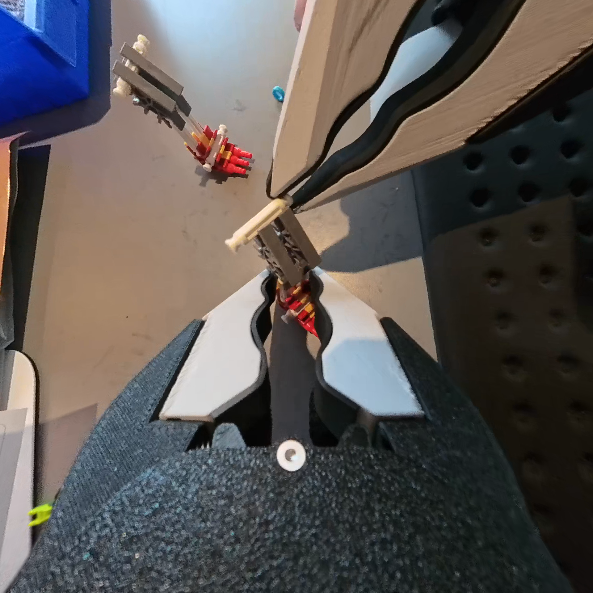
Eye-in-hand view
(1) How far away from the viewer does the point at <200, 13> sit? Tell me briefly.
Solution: From where the picture was taken, the point at <200, 13> is about 8.4 in away.
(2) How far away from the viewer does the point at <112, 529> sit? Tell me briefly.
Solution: From where the picture was taken, the point at <112, 529> is about 1.6 in away.
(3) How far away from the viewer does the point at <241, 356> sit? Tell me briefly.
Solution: From where the picture was taken, the point at <241, 356> is about 3.1 in away.
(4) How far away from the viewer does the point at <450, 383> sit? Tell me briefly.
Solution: From where the picture was taken, the point at <450, 383> is about 2.8 in away.
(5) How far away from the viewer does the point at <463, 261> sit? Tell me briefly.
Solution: From where the picture was taken, the point at <463, 261> is about 5.2 in away.
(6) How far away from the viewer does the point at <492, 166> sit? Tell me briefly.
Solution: From where the picture was taken, the point at <492, 166> is about 5.3 in away.
